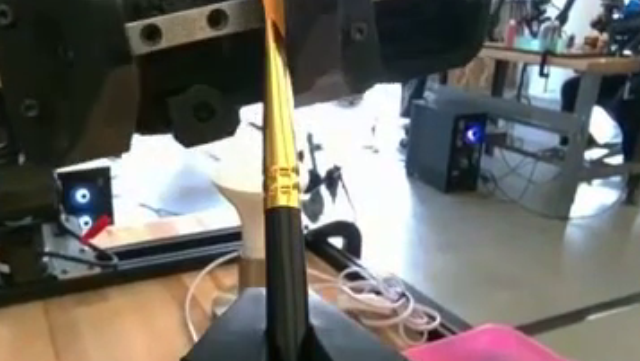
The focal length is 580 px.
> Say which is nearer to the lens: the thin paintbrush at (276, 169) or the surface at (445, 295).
The thin paintbrush at (276, 169)
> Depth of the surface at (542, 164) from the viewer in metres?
Around 3.71 m
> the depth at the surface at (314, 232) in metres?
Around 0.79 m
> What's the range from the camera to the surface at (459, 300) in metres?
Around 2.46 m
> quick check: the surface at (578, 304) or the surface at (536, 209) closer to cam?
The surface at (578, 304)
